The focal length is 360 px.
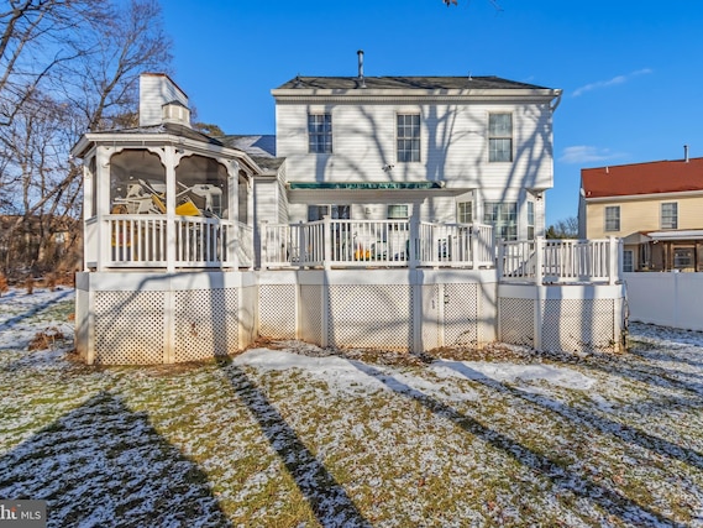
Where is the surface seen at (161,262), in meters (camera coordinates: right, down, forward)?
(-3.02, -0.02, 5.71)

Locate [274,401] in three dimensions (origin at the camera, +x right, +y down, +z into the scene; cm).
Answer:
(-91, 162, 424)

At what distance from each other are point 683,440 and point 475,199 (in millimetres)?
8345

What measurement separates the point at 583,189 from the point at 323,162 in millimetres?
17332

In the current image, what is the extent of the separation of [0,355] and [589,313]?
10.2 m

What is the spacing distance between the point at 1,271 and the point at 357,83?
1673cm

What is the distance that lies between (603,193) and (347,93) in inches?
664

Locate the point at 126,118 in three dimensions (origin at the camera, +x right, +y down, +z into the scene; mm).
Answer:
(-13168, -8554, 21088)

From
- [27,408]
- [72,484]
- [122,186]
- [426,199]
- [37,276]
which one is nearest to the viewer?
[72,484]

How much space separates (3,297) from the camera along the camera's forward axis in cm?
1081

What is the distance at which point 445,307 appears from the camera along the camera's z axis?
21.4 ft

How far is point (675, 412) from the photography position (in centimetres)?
402

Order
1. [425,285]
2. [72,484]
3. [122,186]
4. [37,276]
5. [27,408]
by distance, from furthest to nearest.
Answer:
[37,276], [122,186], [425,285], [27,408], [72,484]

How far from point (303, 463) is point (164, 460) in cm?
116

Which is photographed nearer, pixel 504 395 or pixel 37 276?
pixel 504 395

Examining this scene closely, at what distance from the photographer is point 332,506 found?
7.98ft

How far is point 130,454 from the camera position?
309 centimetres

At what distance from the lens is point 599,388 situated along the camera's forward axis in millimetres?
4713

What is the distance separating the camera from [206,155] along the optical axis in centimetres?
626

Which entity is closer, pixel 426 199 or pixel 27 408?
pixel 27 408

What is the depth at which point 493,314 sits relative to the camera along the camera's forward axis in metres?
6.90

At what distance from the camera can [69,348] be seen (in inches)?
249

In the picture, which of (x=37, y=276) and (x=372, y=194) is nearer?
(x=372, y=194)
